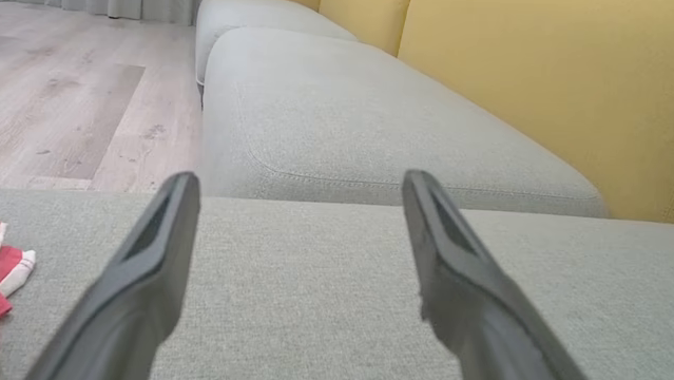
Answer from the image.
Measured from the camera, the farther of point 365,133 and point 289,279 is point 365,133.
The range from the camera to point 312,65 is 106.7 cm.
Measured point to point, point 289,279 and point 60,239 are 15.7 cm apart.
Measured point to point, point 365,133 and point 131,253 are 66.4 cm apart.
